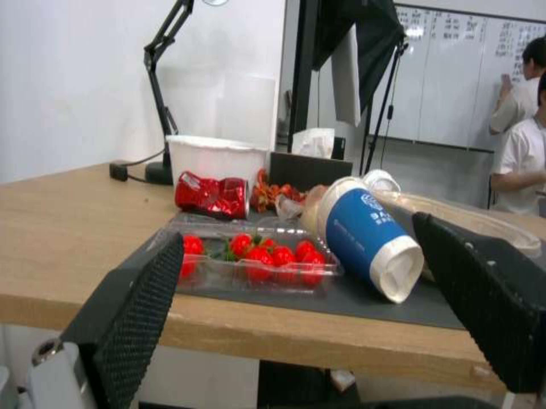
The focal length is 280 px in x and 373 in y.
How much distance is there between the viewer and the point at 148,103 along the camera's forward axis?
83.1 centimetres

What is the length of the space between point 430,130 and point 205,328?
111.53 inches

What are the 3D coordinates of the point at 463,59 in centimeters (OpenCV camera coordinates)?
(165.9, -99.5, 243.4)

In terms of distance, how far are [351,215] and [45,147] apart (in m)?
0.99

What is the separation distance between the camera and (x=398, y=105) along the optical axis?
251.9cm

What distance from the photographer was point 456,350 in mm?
234

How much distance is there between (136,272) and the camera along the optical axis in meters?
0.09

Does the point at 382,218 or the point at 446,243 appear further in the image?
the point at 382,218

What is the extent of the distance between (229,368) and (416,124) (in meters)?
2.37

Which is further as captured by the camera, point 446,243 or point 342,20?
point 342,20

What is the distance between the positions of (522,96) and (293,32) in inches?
69.66

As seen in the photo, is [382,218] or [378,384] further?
[378,384]

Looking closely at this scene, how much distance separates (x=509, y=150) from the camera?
1.77m

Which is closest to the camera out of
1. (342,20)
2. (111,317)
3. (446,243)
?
(111,317)

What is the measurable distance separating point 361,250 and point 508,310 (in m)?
0.23

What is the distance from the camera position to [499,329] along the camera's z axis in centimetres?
7.3

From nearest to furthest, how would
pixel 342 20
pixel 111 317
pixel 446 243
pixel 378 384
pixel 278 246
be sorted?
pixel 111 317, pixel 446 243, pixel 278 246, pixel 342 20, pixel 378 384

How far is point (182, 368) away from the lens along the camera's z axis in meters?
0.98

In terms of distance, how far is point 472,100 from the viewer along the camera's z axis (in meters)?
2.49

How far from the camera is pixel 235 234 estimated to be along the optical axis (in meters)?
0.36

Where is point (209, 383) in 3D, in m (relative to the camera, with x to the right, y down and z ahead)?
(-0.240, 0.473, 0.993)

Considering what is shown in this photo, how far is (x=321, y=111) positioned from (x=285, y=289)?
260.5 cm

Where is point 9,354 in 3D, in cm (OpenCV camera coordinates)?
(-95.6, 39.1, 97.6)
